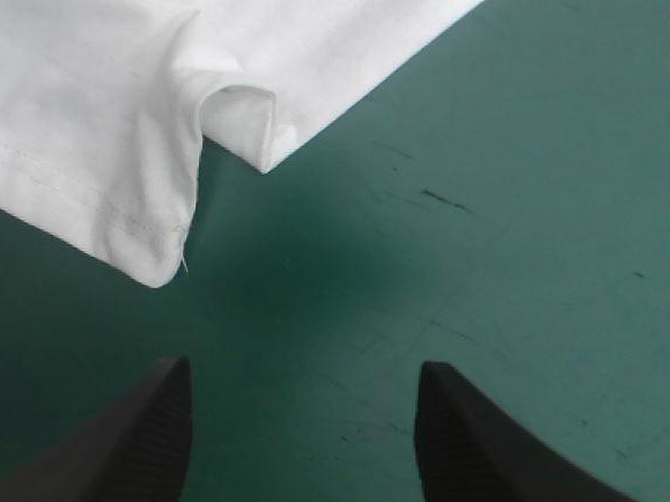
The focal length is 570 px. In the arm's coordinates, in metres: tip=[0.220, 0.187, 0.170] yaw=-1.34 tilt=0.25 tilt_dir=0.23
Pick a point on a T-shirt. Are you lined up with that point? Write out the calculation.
T-shirt: pixel (74, 109)
Spot straight below the gripper: (301, 309)
Error right in the image: about -0.082 m
Error up in the image: about 0.071 m
Image right, in the arm's axes = (cos(yaw), sin(yaw)) = (cos(-1.34), sin(-1.34)) = (0.229, -0.973)
Image up, in the arm's axes = (-sin(yaw), cos(yaw)) = (0.973, 0.229)
Move = error right * image right + error up * image up = -0.082 * (0.229, -0.973) + 0.071 * (0.973, 0.229) = (0.050, 0.096) m
New position = tip + move = (0.220, 0.187) + (0.050, 0.096) = (0.270, 0.283) m
Length of the move = sqrt(0.050^2 + 0.096^2) = 0.108 m
Lined up (within 0.02 m)? 0.108 >= 0.02, so no
